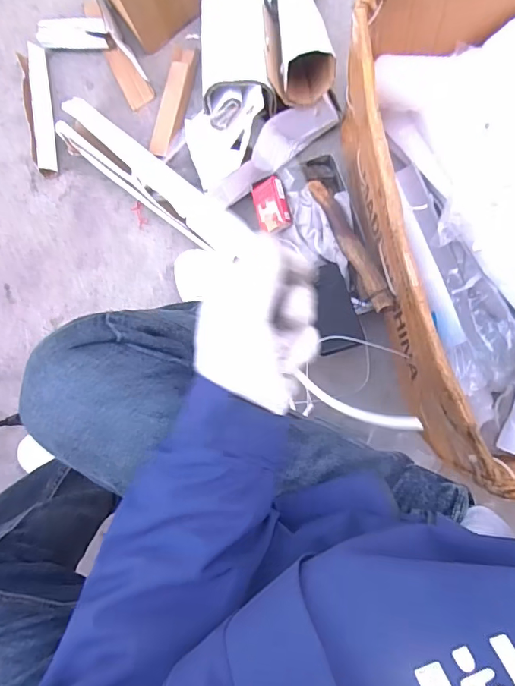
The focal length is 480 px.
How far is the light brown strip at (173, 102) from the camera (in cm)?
93.2
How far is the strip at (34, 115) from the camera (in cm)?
97.3
